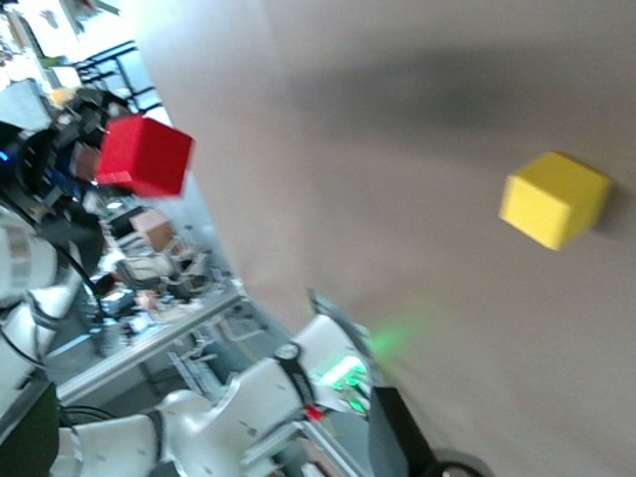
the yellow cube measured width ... 78 millimetres
